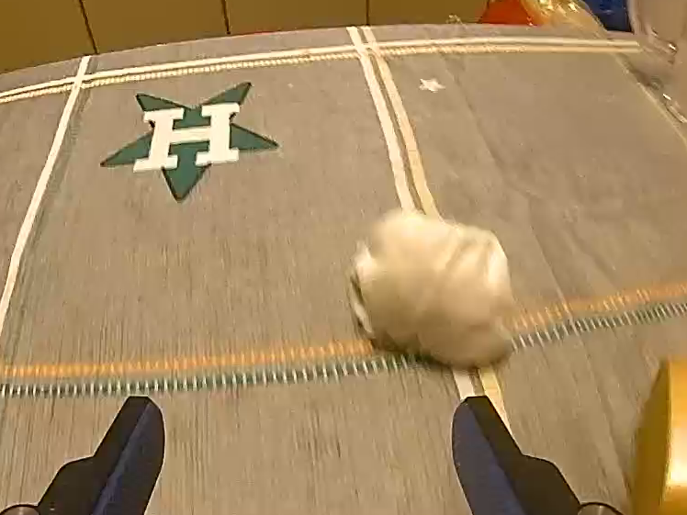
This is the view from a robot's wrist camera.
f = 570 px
- measured depth of the crumpled white paper ball at (433, 288): 194 mm
- lens-to-kitchen table at (277, 495) distance: 192 mm
- true width of the crumpled white paper ball at (433, 288): 64 mm
- the crumpled white paper ball at (433, 288) ↔ the kitchen table at (277, 495) distance: 93 mm
